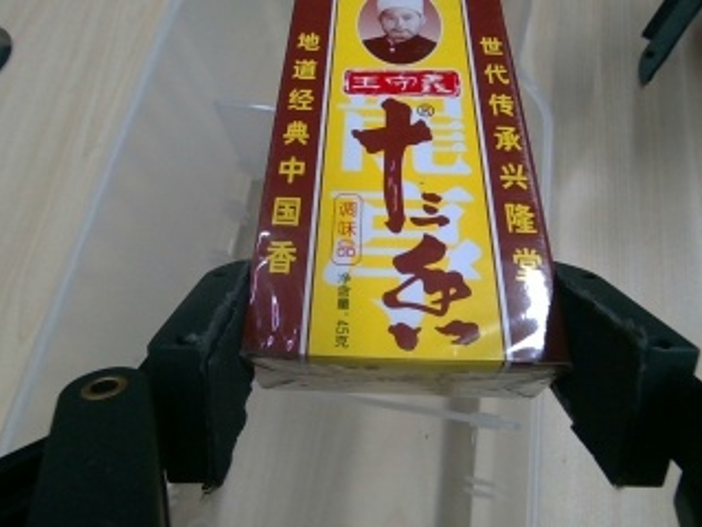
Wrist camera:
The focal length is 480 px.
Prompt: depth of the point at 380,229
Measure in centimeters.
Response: 8.7

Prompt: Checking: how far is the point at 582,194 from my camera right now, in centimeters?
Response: 23.4

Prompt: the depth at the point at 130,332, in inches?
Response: 6.2

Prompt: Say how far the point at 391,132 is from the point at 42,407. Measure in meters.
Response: 0.113

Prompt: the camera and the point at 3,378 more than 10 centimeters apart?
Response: Yes.

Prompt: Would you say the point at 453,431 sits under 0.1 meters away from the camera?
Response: No.

